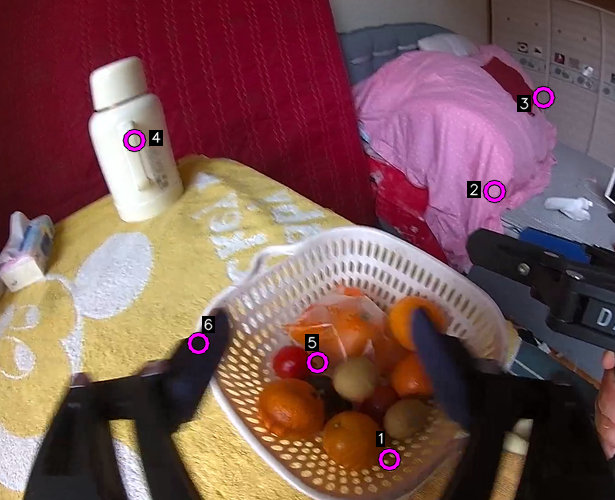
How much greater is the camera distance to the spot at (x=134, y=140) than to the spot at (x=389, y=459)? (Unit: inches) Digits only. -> 6.2
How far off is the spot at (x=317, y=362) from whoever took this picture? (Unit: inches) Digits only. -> 7.7
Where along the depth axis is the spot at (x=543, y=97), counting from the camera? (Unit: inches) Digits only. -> 78.7
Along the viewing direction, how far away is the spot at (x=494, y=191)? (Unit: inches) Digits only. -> 32.0
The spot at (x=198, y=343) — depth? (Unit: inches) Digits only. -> 3.5
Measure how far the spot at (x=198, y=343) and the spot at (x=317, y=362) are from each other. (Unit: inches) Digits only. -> 4.9
